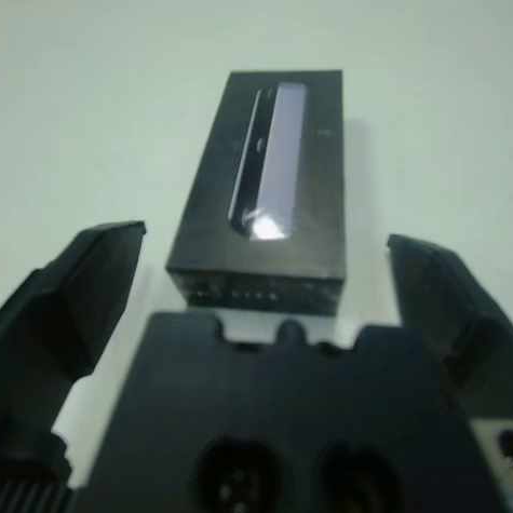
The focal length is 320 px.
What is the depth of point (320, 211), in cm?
10.0
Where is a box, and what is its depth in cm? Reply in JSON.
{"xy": [258, 243], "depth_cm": 9.5}
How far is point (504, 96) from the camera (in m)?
0.16
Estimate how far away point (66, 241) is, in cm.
13.4
